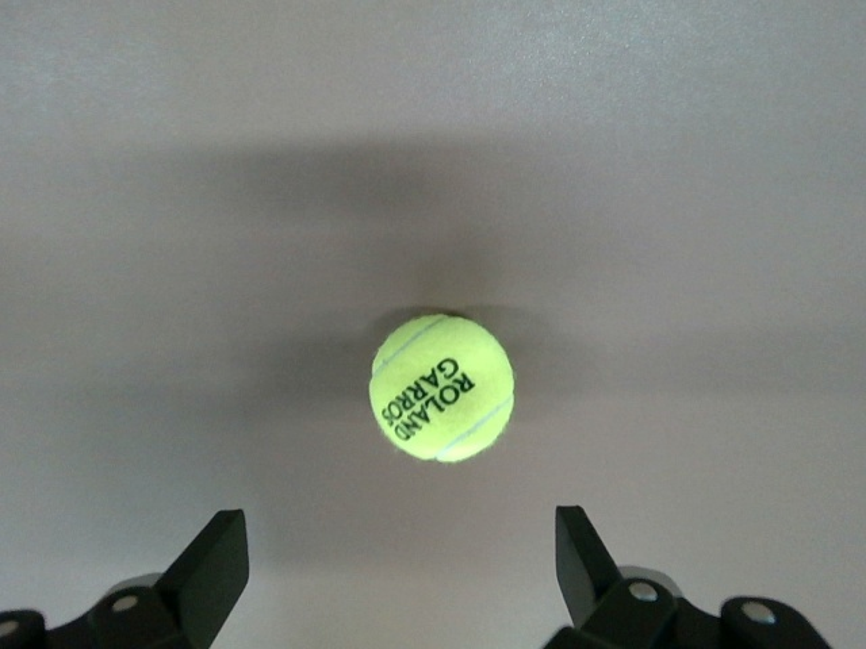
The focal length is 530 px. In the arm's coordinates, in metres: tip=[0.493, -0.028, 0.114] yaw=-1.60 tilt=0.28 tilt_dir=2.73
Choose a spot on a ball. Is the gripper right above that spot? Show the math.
Ball: at (441, 387)
Going straight down, the gripper lands at: (424, 412)
Offset right in the picture ≈ 0.007 m
Offset up in the picture ≈ 0.010 m
Picture right, in the arm's axes = (cos(yaw), sin(yaw)) = (cos(-1.60), sin(-1.60)) = (-0.029, -1.000)
Picture up, in the arm's axes = (-sin(yaw), cos(yaw)) = (1.000, -0.029)
Move = offset right × picture right + offset up × picture up = 0.007 × (-0.029, -1.000) + 0.010 × (1.000, -0.029) = (0.010, -0.007) m
New position = tip + move = (0.493, -0.028) + (0.010, -0.007) = (0.503, -0.035) m
Distance to move = √(0.010² + (-0.007)²) = 0.012 m
Lined up (within 0.02 m)? 0.012 < 0.02, so yes
